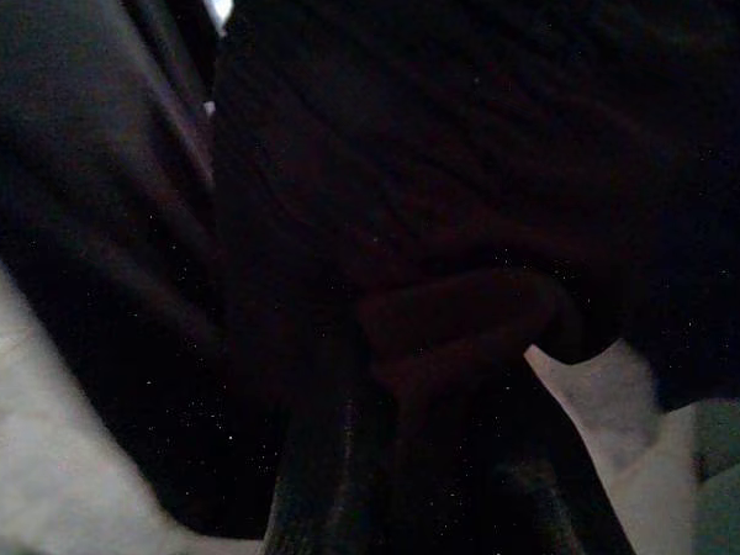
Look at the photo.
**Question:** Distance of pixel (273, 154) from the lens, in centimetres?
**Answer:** Roughly 7.7 centimetres

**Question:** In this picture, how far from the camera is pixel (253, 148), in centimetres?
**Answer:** Roughly 7.9 centimetres

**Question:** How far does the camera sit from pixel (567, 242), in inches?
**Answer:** Roughly 2.6 inches

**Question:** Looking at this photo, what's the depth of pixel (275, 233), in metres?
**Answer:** Roughly 0.083 metres

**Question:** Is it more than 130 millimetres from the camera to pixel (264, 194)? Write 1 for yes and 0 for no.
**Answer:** 0

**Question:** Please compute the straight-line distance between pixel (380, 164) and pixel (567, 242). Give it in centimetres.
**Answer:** Roughly 2.8 centimetres

